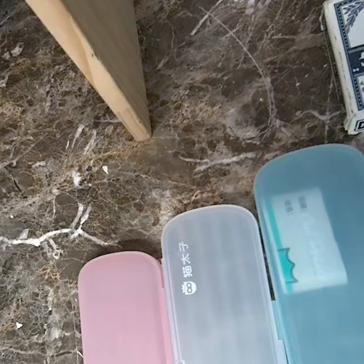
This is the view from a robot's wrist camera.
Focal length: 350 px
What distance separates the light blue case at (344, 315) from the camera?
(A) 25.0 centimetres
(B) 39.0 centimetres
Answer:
A
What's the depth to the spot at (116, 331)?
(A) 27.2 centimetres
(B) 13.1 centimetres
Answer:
A
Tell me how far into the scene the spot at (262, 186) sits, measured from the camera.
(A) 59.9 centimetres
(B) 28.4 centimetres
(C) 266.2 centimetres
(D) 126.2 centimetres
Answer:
B
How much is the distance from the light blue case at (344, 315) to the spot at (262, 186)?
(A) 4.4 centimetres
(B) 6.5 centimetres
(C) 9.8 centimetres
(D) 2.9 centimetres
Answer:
C
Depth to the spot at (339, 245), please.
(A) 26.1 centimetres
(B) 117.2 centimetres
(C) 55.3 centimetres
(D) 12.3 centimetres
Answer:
A
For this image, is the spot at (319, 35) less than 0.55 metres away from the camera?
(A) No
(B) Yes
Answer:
B
